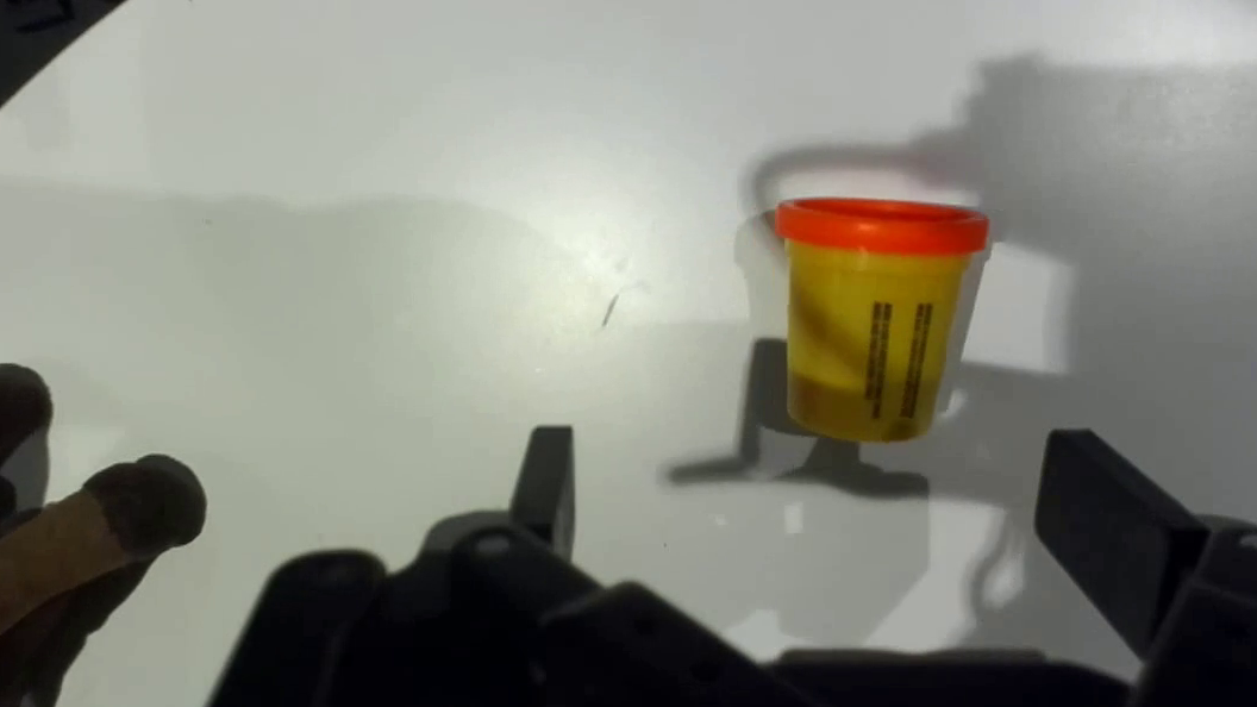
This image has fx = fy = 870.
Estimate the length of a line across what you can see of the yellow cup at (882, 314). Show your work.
Real size ~ 6.5 cm
Edges: (882, 200), (882, 440)
Apparent size = 440 - 200 = 240 px
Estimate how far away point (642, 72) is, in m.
0.25
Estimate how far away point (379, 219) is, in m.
0.27
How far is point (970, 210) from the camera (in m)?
0.24
